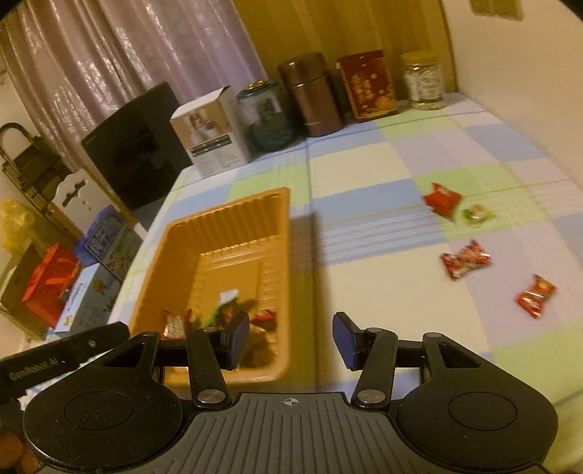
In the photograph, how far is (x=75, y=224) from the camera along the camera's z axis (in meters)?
1.07

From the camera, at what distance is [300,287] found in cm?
33.4

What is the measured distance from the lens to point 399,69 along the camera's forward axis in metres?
0.55

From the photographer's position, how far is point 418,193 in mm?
369

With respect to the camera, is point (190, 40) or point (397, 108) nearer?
point (397, 108)

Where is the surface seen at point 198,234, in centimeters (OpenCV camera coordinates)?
(-15.0, -2.9, 42.9)

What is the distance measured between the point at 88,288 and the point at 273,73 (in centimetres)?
83.3

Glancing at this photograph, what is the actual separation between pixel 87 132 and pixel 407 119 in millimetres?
1995

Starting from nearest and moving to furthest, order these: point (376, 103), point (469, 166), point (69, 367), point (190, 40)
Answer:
point (69, 367) → point (469, 166) → point (376, 103) → point (190, 40)

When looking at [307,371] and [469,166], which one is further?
[469,166]

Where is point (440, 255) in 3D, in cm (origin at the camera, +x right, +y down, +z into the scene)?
(17.8, 0.3, 28.7)

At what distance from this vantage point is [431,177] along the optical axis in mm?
380

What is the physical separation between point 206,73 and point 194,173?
38.89 inches

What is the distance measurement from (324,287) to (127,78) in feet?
5.57

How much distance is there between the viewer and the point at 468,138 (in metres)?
0.41

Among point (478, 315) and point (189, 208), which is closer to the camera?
point (478, 315)

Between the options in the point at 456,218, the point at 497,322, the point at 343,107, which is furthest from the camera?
the point at 343,107

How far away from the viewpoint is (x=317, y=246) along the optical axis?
37.2 cm

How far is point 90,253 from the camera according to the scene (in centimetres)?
73.9

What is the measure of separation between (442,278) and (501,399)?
25.1 cm

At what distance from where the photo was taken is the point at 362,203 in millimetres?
397

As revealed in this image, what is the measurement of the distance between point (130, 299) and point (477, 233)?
56.5 cm

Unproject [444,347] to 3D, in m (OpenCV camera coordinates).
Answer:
(0.051, 0.031, 0.076)
